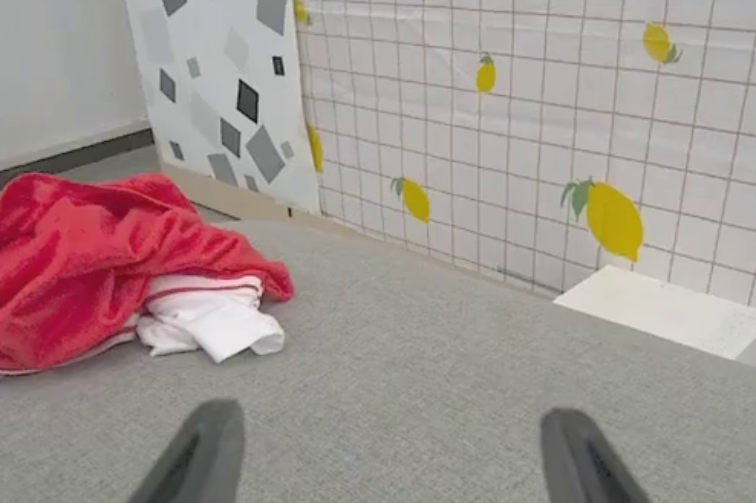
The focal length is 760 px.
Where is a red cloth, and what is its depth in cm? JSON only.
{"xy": [20, 300], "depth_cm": 37.7}
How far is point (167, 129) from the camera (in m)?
1.631
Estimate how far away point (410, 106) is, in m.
1.115
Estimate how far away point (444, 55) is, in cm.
103.0
